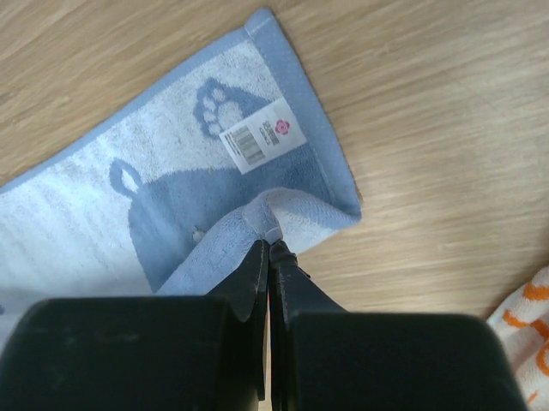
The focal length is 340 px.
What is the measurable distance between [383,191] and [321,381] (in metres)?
0.186

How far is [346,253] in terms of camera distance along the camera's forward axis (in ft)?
0.763

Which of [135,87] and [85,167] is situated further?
[85,167]

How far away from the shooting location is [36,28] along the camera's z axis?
221 mm

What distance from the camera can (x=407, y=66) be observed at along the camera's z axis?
17.0 centimetres

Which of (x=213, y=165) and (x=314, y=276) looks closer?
(x=213, y=165)

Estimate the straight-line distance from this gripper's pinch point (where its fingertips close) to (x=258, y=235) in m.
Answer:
0.007

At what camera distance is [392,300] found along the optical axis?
0.240m

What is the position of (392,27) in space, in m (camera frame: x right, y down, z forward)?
(0.057, -0.088, 0.164)

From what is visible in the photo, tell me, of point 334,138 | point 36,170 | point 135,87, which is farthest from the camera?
point 36,170

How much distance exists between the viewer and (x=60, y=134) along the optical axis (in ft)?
0.842

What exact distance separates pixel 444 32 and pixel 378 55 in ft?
0.102

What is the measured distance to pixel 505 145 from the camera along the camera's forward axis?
0.569 ft

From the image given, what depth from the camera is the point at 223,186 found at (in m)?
0.235

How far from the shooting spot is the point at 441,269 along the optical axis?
217mm

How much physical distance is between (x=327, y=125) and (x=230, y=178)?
2.99 inches

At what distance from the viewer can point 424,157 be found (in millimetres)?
188

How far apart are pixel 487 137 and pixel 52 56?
277 mm

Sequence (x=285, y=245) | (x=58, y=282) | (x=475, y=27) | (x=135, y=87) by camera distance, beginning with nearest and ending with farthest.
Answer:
1. (x=285, y=245)
2. (x=475, y=27)
3. (x=135, y=87)
4. (x=58, y=282)

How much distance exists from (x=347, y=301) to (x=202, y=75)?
7.38 inches

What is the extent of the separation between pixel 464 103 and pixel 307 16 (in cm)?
9.2

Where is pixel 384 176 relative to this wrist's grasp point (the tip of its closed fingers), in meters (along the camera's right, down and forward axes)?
(0.068, -0.035, 0.051)

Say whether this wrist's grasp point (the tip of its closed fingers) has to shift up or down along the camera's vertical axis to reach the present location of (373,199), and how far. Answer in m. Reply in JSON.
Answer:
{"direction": "up", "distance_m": 0.022}

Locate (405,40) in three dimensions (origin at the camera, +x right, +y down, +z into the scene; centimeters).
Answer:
(6.4, -8.2, 16.5)

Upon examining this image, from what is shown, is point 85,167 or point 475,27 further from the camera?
point 85,167

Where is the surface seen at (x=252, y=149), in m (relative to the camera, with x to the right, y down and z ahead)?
(-0.015, -0.036, 0.216)

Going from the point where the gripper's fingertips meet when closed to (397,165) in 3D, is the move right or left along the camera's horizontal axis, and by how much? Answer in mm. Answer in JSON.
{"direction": "right", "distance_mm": 74}
